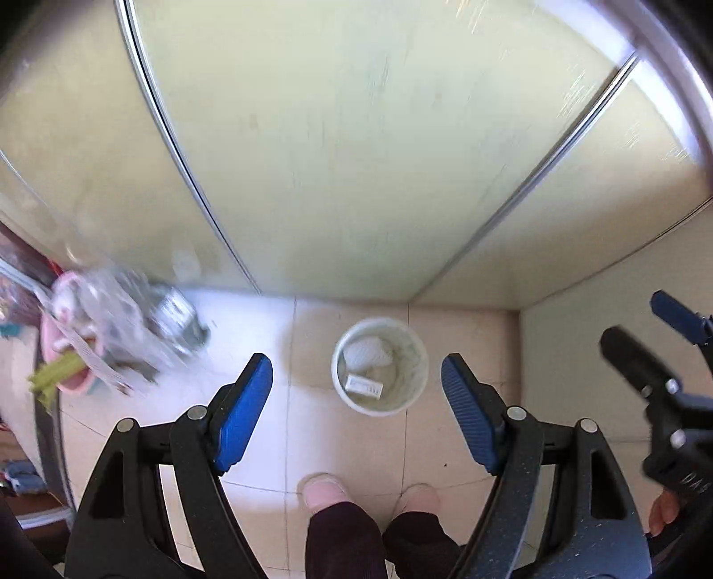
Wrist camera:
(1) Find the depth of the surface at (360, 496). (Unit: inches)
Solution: 20.8
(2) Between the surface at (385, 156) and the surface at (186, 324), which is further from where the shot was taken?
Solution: surface at (186, 324)
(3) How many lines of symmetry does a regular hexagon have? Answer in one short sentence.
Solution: A regular hexagon has six lines of symmetry.
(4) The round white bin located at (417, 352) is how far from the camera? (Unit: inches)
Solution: 19.8
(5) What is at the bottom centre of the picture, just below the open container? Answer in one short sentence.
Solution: It is a person's feet in pink footwear, with dark trousers above them.
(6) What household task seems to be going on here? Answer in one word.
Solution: Cleaning
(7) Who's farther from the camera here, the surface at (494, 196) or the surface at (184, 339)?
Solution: surface at (184, 339)
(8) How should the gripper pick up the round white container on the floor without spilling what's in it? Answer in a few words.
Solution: Grip both sides, keep it upright.
